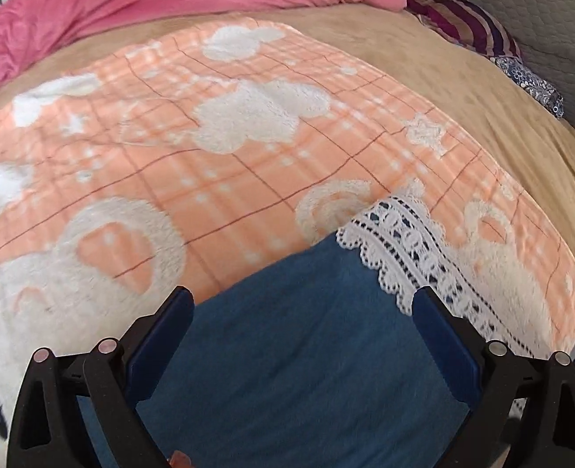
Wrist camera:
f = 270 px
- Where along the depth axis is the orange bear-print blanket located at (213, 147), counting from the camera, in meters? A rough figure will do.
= 0.21
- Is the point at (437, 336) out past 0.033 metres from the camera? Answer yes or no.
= Yes.
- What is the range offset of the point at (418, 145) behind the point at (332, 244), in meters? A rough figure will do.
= 0.08
